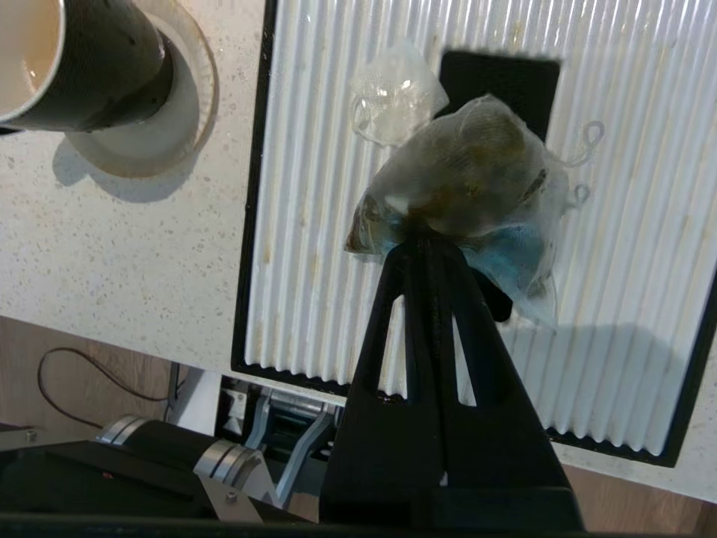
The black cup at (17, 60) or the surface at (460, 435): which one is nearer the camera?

the surface at (460, 435)

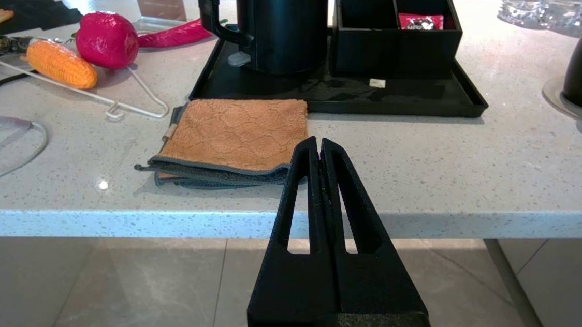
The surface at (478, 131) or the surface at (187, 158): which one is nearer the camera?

the surface at (187, 158)

